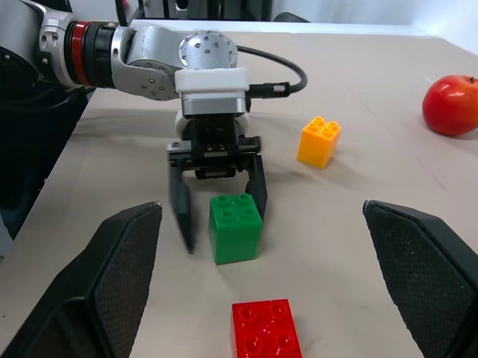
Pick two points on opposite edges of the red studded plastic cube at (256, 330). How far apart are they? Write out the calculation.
Actual size ≈ 3.4 cm
Edges: (234, 332), (295, 328)
Size in pixels = √((295 - 234)² + (332 - 328)²) = 61 px
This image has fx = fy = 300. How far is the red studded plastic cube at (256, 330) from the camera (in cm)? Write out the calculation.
Depth = focal length × actual size / size in pixels = 300 × 3.4 / 61 = 16.7 cm
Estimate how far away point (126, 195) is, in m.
0.28
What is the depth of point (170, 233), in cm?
24.4
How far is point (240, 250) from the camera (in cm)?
22.1
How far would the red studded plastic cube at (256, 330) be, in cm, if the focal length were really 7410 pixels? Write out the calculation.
Depth = focal length × actual size / size in pixels = 7410 × 3.4 / 61 = 413.0 cm
